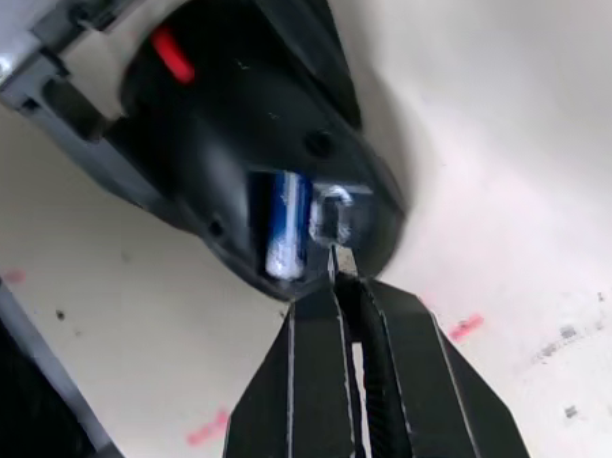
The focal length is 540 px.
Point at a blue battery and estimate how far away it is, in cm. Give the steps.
Location: (290, 196)
Edge pixels: (284, 279), (294, 173)
Apparent size = sqrt((294 - 284)^2 + (279 - 173)^2) = 106 px
True size: about 3.4 cm
Distance = focal length * true size / apparent size = 540 * 3.4 / 106 = 17.3 cm
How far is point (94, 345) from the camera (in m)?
0.209
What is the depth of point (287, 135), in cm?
15.6
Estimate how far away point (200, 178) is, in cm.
16.7
